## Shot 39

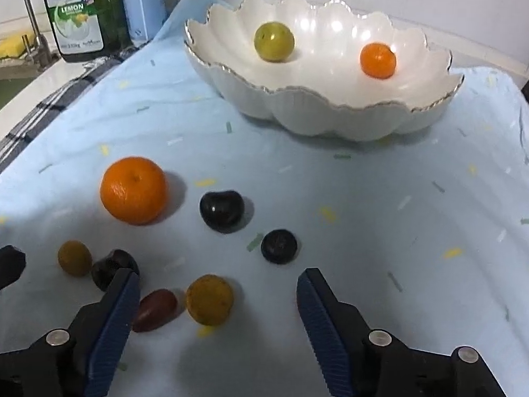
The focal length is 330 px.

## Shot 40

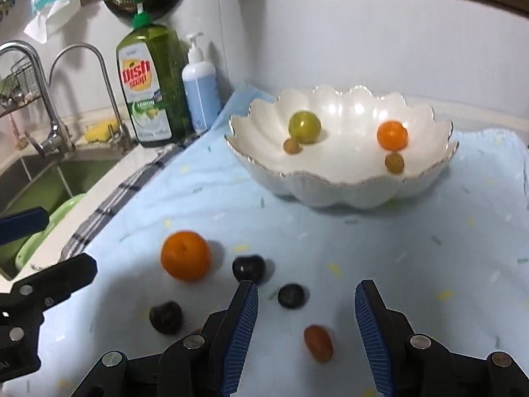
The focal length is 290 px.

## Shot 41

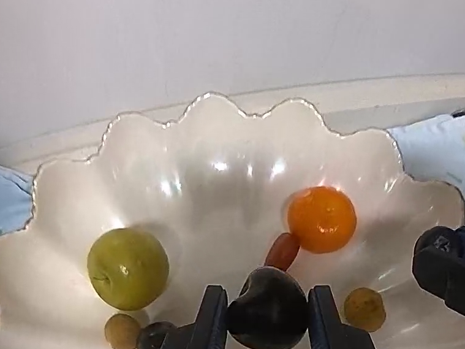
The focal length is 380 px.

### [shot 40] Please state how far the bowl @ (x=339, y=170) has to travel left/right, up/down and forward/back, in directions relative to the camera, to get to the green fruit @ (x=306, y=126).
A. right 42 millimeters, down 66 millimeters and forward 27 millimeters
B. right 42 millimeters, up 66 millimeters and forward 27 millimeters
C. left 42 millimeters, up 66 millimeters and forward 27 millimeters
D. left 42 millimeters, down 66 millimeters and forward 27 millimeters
C.

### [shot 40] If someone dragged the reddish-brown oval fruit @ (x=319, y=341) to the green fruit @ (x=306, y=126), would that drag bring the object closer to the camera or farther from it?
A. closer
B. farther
B.

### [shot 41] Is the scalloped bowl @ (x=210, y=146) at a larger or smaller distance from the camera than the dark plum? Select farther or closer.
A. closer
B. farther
B.

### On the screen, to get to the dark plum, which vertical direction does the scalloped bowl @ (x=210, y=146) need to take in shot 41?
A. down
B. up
A.

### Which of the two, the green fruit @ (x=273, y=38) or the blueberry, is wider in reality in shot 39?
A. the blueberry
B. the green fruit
B.

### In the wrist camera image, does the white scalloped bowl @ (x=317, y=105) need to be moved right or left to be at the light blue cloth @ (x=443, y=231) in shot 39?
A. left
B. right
B.

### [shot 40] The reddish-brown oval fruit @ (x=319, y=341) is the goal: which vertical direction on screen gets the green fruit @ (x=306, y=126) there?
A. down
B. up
A.

